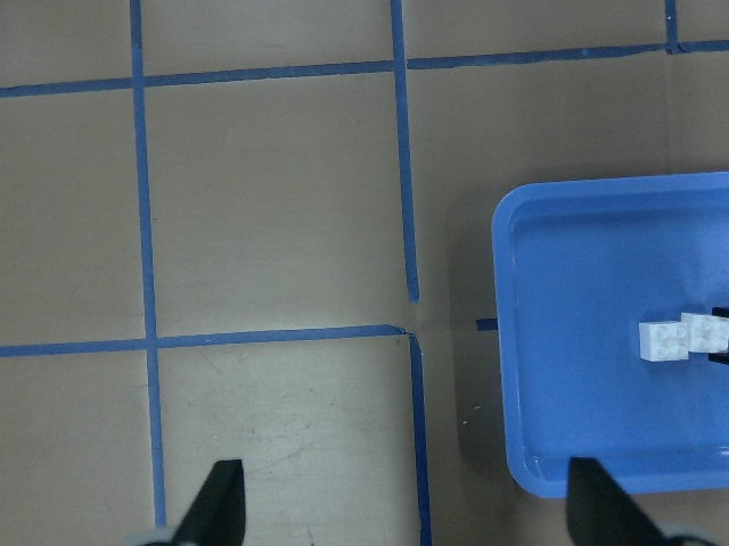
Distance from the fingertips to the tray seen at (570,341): 35.6 centimetres.
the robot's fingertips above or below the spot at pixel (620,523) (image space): Above.
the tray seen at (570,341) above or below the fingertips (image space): Above.
